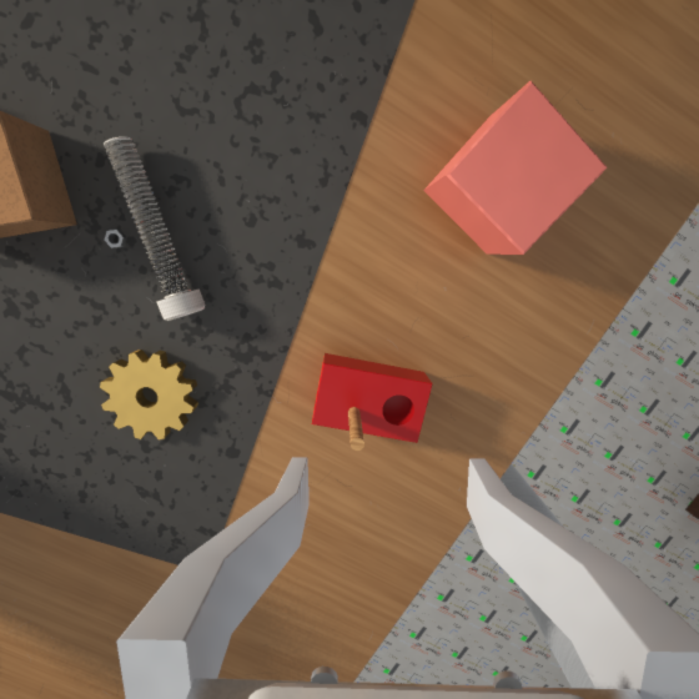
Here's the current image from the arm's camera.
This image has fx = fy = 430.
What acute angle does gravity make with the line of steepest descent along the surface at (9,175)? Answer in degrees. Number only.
89
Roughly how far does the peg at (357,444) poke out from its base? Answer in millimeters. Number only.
43
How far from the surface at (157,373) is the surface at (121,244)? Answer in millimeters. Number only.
80
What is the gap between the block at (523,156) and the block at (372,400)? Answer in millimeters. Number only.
83
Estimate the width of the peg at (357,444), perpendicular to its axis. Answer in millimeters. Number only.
7
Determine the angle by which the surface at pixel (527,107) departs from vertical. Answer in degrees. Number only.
90
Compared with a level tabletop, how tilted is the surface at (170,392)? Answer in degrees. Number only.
0
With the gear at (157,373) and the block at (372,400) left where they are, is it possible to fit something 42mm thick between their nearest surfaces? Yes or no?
yes
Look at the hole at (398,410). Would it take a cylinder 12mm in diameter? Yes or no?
yes
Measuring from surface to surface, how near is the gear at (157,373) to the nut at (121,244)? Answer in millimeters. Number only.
63
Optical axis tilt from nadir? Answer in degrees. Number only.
13
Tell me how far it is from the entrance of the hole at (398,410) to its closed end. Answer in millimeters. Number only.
15
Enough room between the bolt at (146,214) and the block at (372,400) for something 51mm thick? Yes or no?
yes
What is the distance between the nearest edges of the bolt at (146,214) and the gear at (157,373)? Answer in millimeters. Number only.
24
